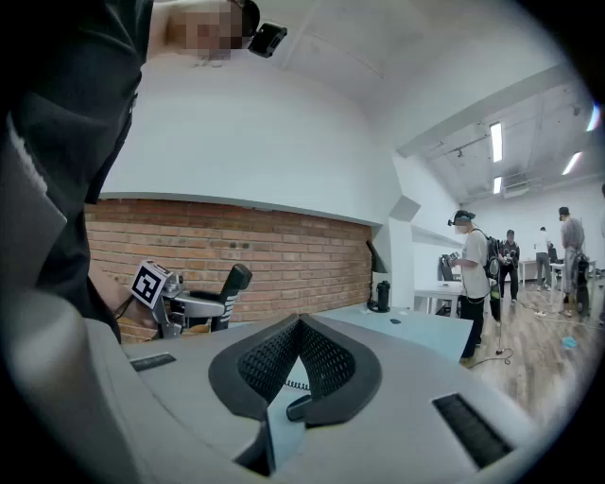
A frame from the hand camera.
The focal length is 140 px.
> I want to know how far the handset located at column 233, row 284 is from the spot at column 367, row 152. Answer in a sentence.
The actual distance between the handset located at column 233, row 284 and the spot at column 367, row 152 is close to 1451 millimetres.
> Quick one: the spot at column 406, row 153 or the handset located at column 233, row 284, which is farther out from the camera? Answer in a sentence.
When the handset located at column 233, row 284 and the spot at column 406, row 153 are compared by camera distance, the farther is the spot at column 406, row 153.
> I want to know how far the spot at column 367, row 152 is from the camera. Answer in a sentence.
The distance from the camera to the spot at column 367, row 152 is 1125 millimetres.
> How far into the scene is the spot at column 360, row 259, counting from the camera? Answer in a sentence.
Looking through the camera, the spot at column 360, row 259 is about 1111 millimetres away.
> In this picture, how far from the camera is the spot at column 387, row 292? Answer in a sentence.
In this image, the depth of the spot at column 387, row 292 is roughly 830 millimetres.
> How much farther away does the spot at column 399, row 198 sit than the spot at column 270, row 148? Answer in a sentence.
The depth of the spot at column 399, row 198 exceeds that of the spot at column 270, row 148 by 191 millimetres.
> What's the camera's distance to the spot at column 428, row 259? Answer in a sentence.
From the lens, the spot at column 428, row 259 is about 1759 millimetres away.
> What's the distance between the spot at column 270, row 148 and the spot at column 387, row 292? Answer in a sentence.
Between the spot at column 270, row 148 and the spot at column 387, row 292, the distance is 1158 millimetres.
